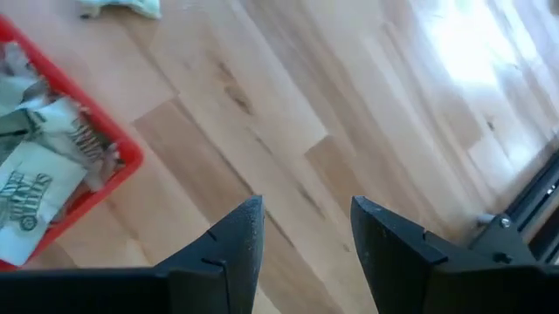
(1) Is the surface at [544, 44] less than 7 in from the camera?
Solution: no
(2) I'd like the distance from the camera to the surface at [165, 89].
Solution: It's roughly 223 mm from the lens.
